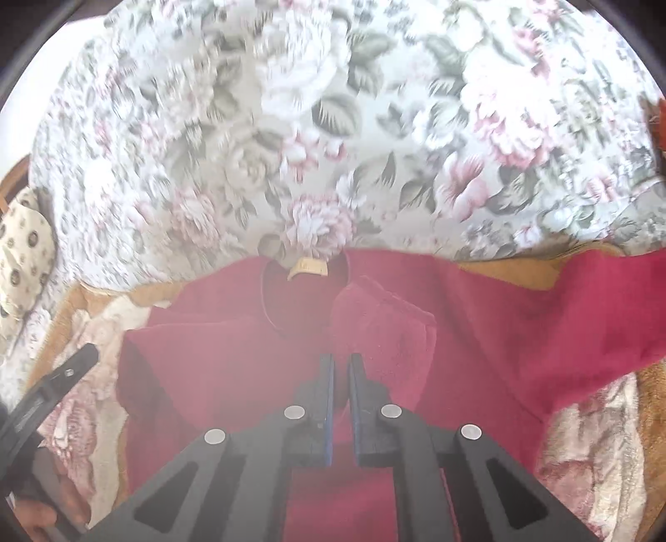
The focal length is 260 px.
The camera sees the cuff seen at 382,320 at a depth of 14.0 centimeters.
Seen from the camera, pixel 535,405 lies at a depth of 12.7 centimeters.
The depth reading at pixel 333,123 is 20.4 centimeters.
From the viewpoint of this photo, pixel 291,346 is 22.1 centimeters away.
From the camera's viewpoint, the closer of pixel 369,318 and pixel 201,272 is pixel 369,318.
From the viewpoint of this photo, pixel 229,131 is 21.7 centimeters away.
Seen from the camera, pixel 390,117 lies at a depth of 19.4 centimeters.
